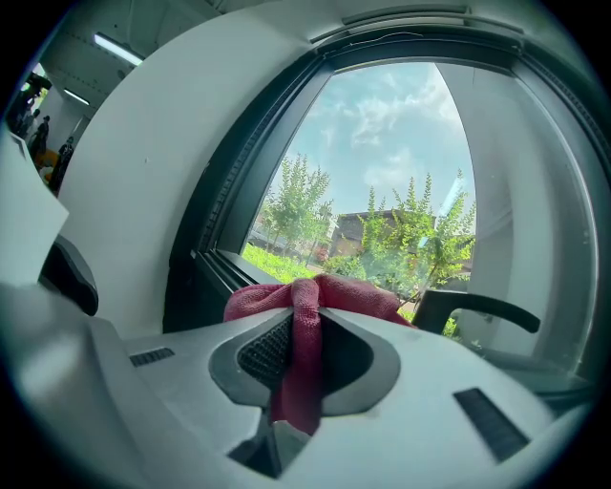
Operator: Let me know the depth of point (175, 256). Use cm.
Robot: 21.8 cm
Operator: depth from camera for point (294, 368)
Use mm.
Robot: 80 mm
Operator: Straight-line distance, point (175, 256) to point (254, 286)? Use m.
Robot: 0.227 m
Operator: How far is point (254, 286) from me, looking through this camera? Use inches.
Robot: 4.8 in
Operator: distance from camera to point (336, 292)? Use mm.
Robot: 115 mm
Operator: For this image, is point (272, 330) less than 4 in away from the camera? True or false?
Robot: true
